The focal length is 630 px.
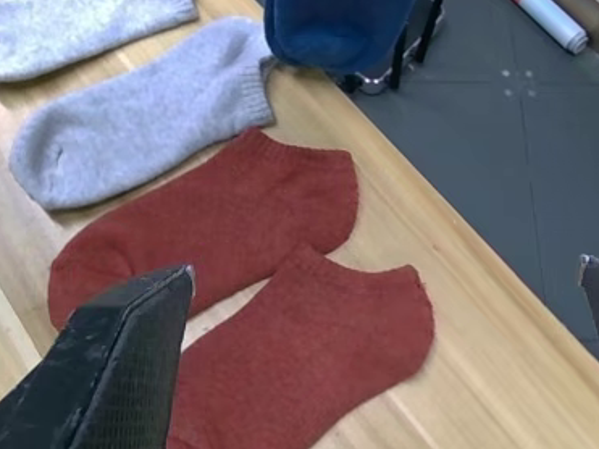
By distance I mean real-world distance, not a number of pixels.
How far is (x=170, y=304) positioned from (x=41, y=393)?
0.097 feet

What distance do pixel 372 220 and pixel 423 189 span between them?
3.9 centimetres

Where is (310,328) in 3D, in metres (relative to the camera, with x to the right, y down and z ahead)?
(0.007, 0.058, 0.355)

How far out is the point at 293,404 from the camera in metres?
0.339

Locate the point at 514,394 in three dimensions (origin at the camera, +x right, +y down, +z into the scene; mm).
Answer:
(118, 93, 339)

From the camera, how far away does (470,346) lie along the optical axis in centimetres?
35.1

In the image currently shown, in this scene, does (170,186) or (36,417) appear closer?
(36,417)

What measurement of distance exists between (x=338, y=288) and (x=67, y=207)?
167 mm

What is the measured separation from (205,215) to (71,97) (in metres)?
0.117

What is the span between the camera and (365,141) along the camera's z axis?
40.6cm

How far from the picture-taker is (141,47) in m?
0.435

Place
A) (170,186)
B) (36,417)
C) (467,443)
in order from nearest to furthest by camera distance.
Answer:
(36,417) → (467,443) → (170,186)

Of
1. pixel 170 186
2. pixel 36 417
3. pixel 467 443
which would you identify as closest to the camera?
pixel 36 417

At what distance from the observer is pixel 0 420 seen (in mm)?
66

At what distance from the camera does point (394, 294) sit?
0.359 m

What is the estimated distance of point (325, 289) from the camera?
0.363 meters

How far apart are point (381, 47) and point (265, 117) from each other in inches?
3.43

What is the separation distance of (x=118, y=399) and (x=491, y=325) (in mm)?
313

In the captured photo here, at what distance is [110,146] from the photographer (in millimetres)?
397

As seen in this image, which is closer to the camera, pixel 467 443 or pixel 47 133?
pixel 467 443

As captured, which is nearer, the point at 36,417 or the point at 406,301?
the point at 36,417

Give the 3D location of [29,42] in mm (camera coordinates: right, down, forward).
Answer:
(-179, -121, 427)

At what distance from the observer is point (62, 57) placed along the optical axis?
0.421 meters
